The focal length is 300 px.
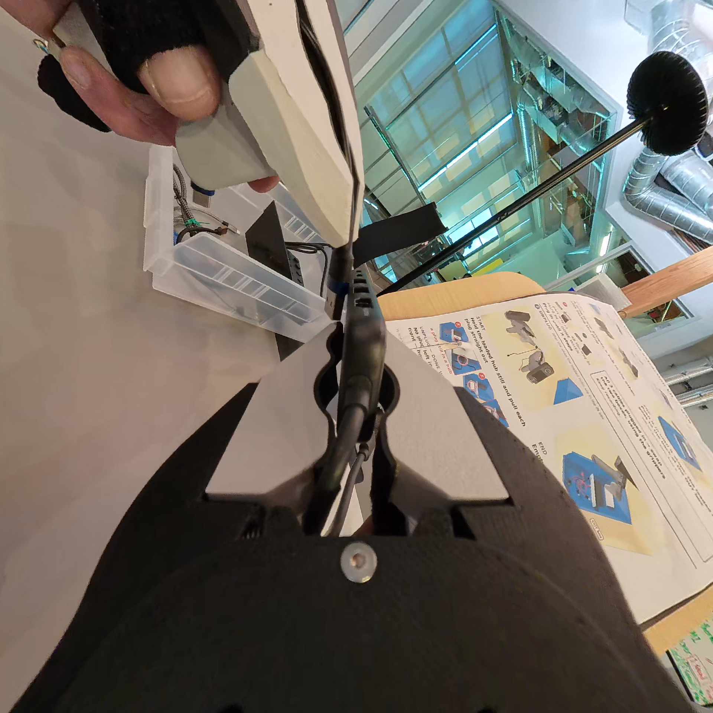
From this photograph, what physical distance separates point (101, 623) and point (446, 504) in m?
0.06

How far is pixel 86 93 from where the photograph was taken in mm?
117

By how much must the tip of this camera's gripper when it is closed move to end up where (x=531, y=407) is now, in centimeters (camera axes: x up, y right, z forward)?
(-6.3, 16.4, 12.8)

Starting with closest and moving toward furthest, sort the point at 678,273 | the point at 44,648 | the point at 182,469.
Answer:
1. the point at 182,469
2. the point at 44,648
3. the point at 678,273

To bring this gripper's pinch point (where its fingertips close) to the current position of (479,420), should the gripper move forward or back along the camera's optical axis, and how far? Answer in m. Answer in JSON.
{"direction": "back", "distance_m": 0.070}

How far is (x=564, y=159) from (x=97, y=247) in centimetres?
514.7

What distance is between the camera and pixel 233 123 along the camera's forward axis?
97mm

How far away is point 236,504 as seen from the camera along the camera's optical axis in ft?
0.20

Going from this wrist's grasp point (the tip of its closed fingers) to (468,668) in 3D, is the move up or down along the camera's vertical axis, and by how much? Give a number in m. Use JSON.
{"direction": "down", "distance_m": 0.056}

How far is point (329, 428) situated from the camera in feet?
0.26

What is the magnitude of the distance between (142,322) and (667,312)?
15.809ft

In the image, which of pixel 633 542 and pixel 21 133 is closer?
pixel 633 542

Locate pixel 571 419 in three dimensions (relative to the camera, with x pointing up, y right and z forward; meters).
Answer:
(-0.059, 0.203, 0.282)

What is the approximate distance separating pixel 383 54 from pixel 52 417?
546.8 cm

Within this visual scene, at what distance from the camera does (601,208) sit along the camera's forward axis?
3.39 m

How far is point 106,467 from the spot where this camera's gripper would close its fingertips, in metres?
0.21

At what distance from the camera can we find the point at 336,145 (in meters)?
0.10

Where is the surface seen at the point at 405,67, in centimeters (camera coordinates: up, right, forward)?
(415.5, 70.3, 430.5)

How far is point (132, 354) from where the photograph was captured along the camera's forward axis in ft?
0.86

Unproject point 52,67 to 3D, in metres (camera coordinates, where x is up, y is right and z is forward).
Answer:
(0.121, -0.127, 0.125)

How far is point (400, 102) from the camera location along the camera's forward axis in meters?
4.72

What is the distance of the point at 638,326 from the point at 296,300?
4.57 meters

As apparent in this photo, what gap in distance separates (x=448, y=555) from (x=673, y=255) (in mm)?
4303

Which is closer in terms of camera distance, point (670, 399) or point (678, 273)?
point (670, 399)

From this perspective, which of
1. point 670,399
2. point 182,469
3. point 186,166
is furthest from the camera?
point 670,399

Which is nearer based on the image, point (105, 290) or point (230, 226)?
point (105, 290)

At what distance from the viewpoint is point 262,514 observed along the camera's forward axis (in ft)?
0.20
